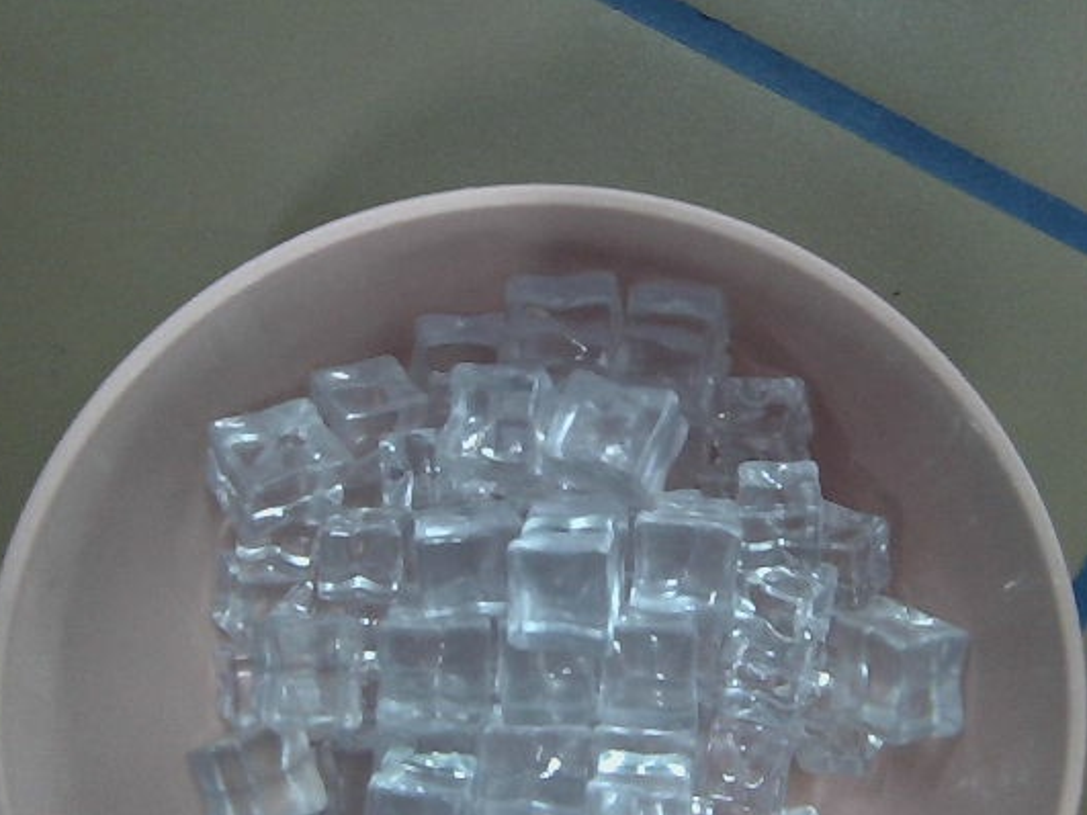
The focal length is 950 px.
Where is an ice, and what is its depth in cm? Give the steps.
Position in the image: (261, 783)
Opposite edges: (205, 801), (318, 772)
Size in the image = √((318 − 205)² + (801 − 772)²) = 117 px
Real size ≈ 2.7 cm
Depth = focal length × real size ÷ size in the image = 950 × 2.7 ÷ 117 = 21.9 cm
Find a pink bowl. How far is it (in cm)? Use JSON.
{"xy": [97, 678], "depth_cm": 19.6}
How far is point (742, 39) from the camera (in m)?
0.256
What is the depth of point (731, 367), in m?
0.212
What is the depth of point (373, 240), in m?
0.167
